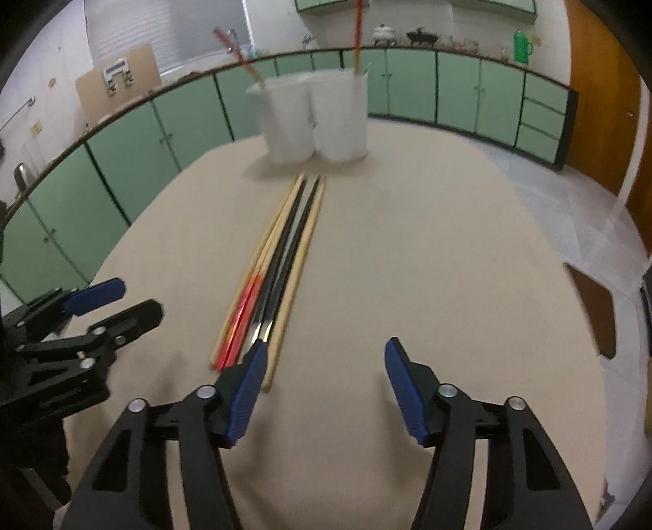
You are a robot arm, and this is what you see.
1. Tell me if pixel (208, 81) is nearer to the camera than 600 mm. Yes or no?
No
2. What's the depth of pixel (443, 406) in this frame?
68 mm
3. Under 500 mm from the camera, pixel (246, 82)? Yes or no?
No
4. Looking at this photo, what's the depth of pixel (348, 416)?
121 mm
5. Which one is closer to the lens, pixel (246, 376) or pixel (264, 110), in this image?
Pixel (246, 376)
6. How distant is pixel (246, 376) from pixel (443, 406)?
72 mm
